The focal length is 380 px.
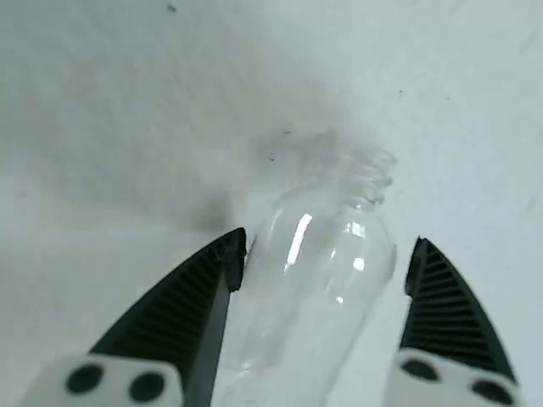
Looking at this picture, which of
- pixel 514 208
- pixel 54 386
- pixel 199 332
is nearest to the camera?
pixel 54 386

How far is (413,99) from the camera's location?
13.1 centimetres

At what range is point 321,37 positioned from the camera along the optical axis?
11.5 cm

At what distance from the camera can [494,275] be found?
17.6cm

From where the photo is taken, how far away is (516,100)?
14.4 cm

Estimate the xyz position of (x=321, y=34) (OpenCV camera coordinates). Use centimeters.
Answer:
(1.3, -5.0, 11.4)

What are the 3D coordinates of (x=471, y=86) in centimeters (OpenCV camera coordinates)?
(6.8, -4.2, 13.6)

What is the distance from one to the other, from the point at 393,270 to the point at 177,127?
10.1 cm

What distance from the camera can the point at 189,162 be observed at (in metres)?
0.12

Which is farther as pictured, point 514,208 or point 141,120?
point 514,208

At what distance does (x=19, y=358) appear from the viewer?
127mm

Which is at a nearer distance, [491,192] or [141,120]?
[141,120]

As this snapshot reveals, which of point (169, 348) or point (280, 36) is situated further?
point (280, 36)

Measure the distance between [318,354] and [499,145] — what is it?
0.365 ft

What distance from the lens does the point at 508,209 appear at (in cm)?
16.3

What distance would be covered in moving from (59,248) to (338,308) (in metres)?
0.10

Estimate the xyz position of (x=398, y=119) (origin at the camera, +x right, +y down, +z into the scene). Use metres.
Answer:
(0.041, -0.029, 0.132)

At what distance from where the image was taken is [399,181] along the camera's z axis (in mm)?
141

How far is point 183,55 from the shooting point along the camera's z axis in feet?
0.34

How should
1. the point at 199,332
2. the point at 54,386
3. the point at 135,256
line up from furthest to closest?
the point at 135,256 → the point at 199,332 → the point at 54,386

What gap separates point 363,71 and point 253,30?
38mm

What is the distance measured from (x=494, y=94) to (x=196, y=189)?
0.368 ft

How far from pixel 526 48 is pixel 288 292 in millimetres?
125
